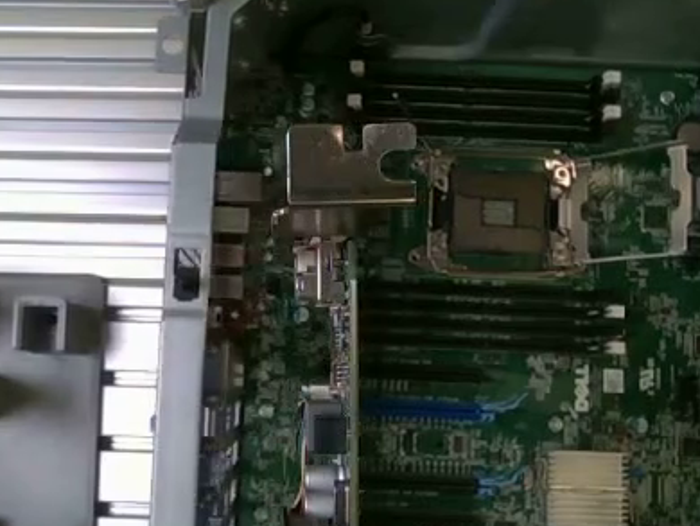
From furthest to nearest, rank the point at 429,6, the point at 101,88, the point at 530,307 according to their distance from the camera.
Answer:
the point at 101,88 > the point at 530,307 > the point at 429,6

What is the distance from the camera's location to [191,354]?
0.25 meters

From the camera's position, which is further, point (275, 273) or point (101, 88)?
point (101, 88)

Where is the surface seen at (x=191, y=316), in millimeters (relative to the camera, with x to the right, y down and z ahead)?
(-58, 20, 254)

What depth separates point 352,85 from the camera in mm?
428

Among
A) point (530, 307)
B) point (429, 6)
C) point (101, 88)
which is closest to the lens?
point (429, 6)

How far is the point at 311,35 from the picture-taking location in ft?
1.34

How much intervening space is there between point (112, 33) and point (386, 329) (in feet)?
0.85

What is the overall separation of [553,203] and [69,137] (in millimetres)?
298

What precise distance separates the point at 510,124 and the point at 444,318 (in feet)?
0.40

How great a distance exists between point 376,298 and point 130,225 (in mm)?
159

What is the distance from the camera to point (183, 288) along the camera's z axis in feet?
0.84

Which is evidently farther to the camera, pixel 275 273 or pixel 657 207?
pixel 657 207

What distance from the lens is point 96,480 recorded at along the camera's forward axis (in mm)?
399

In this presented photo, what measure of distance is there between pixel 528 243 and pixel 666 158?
0.320 ft

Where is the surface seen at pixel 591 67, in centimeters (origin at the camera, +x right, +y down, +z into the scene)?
(14.1, -11.4, 44.7)

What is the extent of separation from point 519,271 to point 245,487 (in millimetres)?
200

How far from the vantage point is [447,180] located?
0.43 metres

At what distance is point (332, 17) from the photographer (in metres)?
0.40

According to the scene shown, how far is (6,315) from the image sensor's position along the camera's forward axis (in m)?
0.41

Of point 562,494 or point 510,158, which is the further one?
point 510,158

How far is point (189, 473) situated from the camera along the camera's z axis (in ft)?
0.80

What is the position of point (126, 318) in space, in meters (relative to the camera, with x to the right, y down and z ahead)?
(-0.137, 0.034, 0.422)
